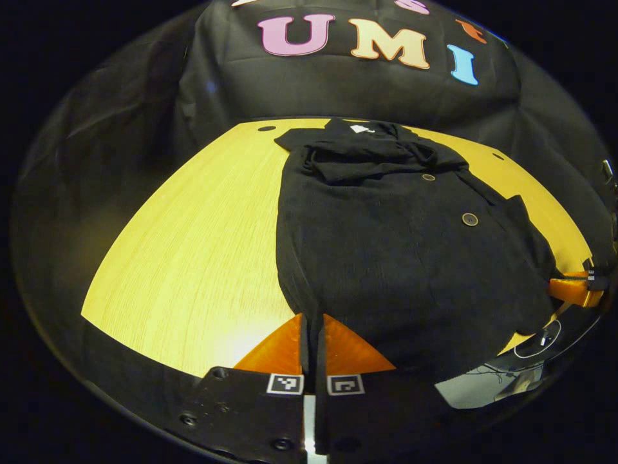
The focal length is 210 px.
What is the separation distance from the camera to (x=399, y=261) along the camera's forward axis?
15.2 centimetres

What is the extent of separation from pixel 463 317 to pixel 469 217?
139mm

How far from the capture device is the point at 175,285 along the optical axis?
0.149 meters

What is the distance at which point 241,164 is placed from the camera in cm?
31.8

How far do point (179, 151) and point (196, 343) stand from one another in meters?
0.854

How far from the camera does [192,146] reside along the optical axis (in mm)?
709

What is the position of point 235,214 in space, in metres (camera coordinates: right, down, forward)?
(-0.082, -0.022, 0.217)

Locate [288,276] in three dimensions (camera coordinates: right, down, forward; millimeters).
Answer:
(-16, 38, 153)

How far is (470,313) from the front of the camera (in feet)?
0.353

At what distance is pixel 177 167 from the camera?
2.219ft

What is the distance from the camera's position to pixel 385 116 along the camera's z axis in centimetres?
67.6

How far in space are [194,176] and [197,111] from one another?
0.656 metres

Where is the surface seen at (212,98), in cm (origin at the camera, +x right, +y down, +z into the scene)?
(-42.9, -65.9, 62.9)

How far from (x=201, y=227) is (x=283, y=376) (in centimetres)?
19.0

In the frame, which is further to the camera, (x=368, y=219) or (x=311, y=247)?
(x=368, y=219)

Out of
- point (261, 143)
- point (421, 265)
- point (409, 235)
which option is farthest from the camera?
point (261, 143)

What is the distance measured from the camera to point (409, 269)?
14.5 centimetres

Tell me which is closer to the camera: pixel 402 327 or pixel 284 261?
pixel 402 327

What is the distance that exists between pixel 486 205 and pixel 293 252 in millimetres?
268

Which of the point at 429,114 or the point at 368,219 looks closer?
the point at 368,219

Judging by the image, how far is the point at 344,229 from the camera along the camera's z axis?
0.183 meters

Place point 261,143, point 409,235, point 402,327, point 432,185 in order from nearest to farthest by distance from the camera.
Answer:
point 402,327
point 409,235
point 432,185
point 261,143

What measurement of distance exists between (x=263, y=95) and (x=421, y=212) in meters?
0.813
